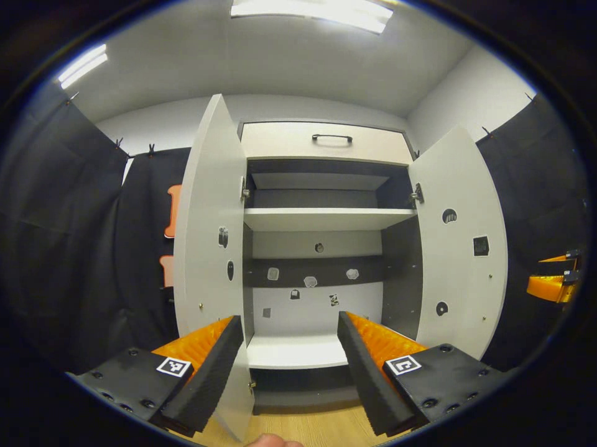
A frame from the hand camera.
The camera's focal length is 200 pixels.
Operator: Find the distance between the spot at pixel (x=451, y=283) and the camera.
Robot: 30.4 centimeters
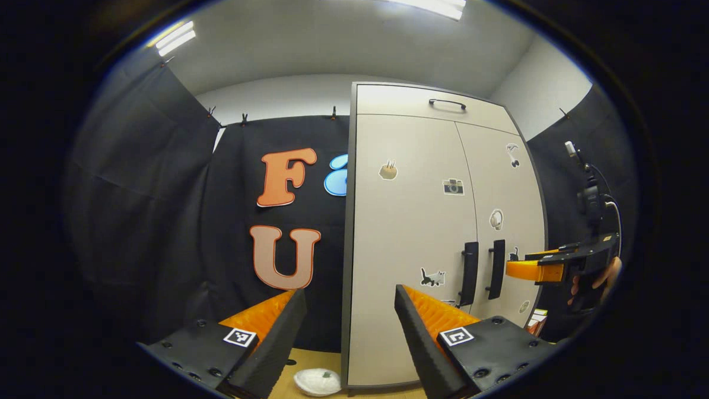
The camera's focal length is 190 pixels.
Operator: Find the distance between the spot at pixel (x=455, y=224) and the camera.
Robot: 33.3 centimeters
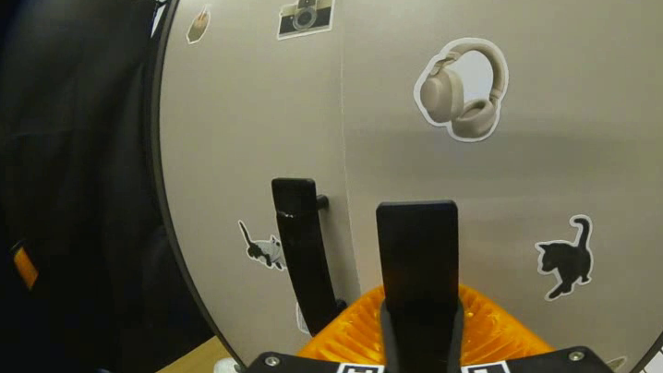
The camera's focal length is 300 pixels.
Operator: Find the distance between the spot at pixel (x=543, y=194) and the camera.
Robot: 12.5 centimeters
